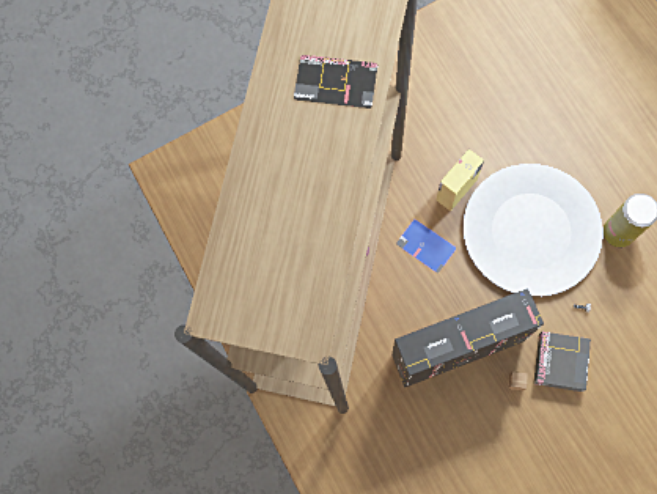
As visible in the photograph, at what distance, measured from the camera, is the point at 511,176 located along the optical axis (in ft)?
4.982

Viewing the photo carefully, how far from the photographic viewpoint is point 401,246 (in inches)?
59.46

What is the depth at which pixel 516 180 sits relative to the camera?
151.9 cm

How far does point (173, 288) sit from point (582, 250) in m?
1.187

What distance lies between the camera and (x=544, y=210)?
1.512 meters

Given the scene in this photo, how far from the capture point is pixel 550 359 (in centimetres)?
142.5

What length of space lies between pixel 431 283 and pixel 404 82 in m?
0.389

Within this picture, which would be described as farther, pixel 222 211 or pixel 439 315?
pixel 439 315

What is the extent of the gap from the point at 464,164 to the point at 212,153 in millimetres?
439

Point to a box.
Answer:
(466,337)

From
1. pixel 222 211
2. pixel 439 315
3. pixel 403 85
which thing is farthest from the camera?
pixel 439 315

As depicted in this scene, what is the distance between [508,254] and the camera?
58.90 inches

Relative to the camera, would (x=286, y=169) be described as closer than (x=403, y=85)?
Yes

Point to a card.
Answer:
(426, 246)

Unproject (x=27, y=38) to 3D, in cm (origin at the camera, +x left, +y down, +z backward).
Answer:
(85.9, -59.5, -253.7)

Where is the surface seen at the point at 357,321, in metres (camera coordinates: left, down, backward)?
(-0.048, 0.122, -1.477)

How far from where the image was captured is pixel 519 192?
1520mm

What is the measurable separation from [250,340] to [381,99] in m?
0.293

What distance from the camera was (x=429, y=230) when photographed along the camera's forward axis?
4.970 feet
